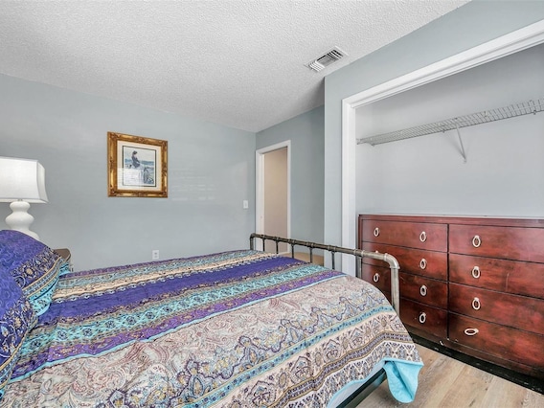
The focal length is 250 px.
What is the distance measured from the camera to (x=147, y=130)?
3.26 meters

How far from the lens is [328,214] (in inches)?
97.9

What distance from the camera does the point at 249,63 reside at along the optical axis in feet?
7.43

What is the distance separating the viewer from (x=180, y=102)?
311cm

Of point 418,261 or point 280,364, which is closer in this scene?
point 280,364

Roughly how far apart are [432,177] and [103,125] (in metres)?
3.70

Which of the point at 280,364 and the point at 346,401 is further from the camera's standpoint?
the point at 346,401

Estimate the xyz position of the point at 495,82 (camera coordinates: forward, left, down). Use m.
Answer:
(2.04, -1.86, -1.01)

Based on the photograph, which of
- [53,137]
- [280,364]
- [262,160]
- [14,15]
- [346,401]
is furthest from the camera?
[262,160]

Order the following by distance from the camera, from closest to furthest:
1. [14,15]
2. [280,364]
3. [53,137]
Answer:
[280,364], [14,15], [53,137]

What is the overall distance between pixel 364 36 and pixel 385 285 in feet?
6.83

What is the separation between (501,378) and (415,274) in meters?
0.76

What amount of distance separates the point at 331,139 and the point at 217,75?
1303 millimetres

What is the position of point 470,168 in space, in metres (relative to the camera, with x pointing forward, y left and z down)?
(2.17, -1.76, -0.32)

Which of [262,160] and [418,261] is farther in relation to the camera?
[262,160]

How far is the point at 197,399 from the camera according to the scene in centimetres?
69

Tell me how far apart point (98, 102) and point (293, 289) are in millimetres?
3176

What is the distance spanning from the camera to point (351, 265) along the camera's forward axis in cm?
231

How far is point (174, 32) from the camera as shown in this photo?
1.84 m

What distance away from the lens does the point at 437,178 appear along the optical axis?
2.39 meters

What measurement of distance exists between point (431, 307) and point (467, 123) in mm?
1594

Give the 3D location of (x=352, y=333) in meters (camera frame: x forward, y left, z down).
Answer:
(1.13, -0.37, 0.60)

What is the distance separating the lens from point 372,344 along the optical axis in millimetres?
1193
